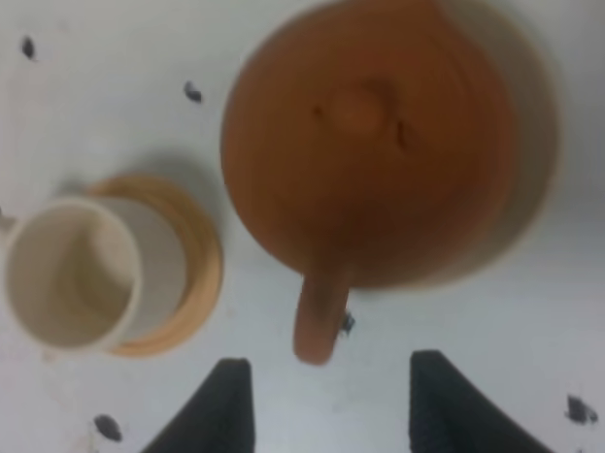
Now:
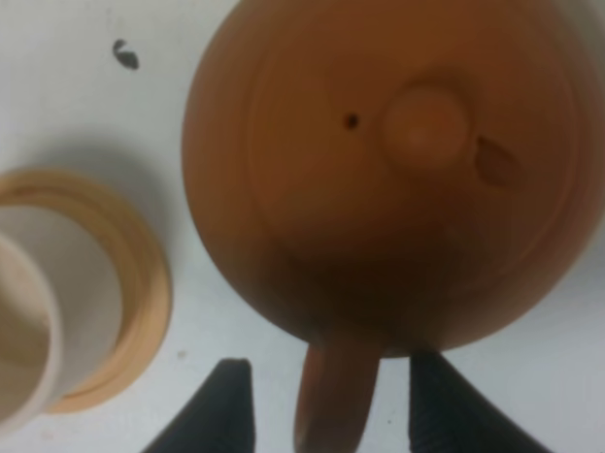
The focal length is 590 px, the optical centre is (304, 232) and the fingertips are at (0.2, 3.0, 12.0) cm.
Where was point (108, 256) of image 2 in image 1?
[177, 236]
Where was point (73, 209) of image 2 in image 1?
[155, 202]
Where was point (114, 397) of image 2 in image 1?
[178, 347]
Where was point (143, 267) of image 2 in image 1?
[202, 246]
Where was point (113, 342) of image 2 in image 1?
[179, 300]
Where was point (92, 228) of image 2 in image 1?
[168, 216]
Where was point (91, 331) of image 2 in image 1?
[163, 283]
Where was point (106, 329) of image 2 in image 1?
[173, 286]
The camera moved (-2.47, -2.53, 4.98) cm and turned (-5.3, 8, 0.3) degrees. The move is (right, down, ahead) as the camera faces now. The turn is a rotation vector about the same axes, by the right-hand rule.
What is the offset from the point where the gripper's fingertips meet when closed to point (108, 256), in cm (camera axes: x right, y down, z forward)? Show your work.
Match in image 1: (177, 236)
Lens distortion: small
Without the rotation = (177, 236) rotated by (5.3, -8, -0.3) degrees = (87, 181)
Parallax in y = 181 - 256 = -75 px
Pixels from centre = 181 - 232 = -51 px
Depth = (focal length * move down - pixels from centre * move ahead) / parallax = (590 * (-2.53) - (-51) * 4.98) / (-75) = (-1492.7 - (-253.98)) / (-75) = -1238.72 / (-75) = 16.5 cm
Right of the camera = (x - centre x) * depth / focal length = (108 - 304) * 16.5 / 590 = -5.5 cm
Down from the camera = (y - centre y) * depth / focal length = (256 - 232) * 16.5 / 590 = 0.7 cm
Offset = (right, down, depth) - fingertips = (-5.5, 0.7, 16.5) - (0.2, 3.0, 12.0) = (-5.7, -2.3, 4.5) cm
Would closing now pinch that exact spot? no
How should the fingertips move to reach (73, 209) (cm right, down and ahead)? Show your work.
Match in image 1: (155, 202)
Lens distortion: small
Without the rotation = (155, 202) rotated by (5.3, -8, -0.3) degrees = (61, 145)
Parallax in y = 145 - 209 = -64 px
Pixels from centre = 145 - 232 = -87 px
Depth = (focal length * move down - pixels from centre * move ahead) / parallax = (590 * (-2.53) - (-87) * 4.98) / (-64) = (-1492.7 - (-433.26)) / (-64) = -1059.44 / (-64) = 16.6 cm
Right of the camera = (x - centre x) * depth / focal length = (73 - 304) * 16.6 / 590 = -6.5 cm
Down from the camera = (y - centre y) * depth / focal length = (209 - 232) * 16.6 / 590 = -0.6 cm
Offset = (right, down, depth) - fingertips = (-6.5, -0.6, 16.6) - (0.2, 3.0, 12.0) = (-6.7, -3.6, 4.6) cm
Would closing now pinch that exact spot? no
